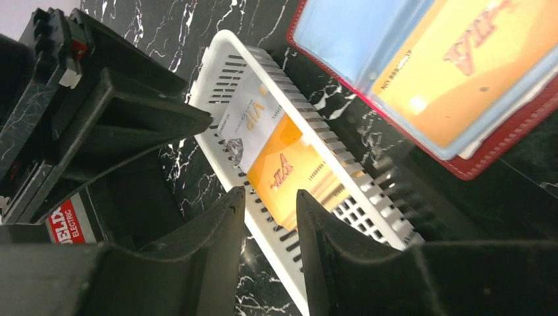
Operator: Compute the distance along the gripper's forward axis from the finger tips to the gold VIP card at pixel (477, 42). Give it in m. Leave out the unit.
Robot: 0.047
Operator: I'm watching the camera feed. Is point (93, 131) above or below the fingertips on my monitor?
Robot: above
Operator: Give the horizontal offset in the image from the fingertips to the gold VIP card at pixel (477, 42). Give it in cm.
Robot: right by 9.9
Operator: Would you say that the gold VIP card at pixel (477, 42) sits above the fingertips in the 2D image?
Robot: yes
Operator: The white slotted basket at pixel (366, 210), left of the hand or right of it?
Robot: right
